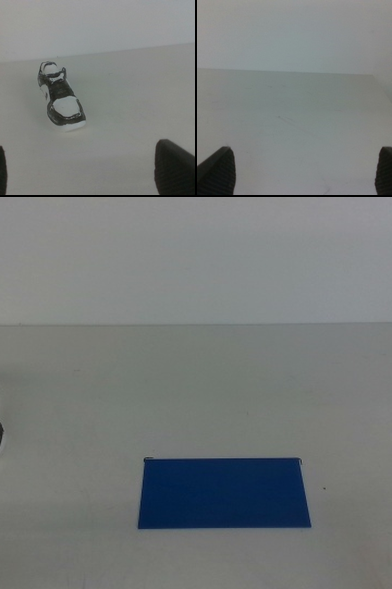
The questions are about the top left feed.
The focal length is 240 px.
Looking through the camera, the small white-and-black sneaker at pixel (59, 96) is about 37.8 centimeters away.
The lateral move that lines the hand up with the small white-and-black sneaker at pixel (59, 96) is 2.7 centimeters left.
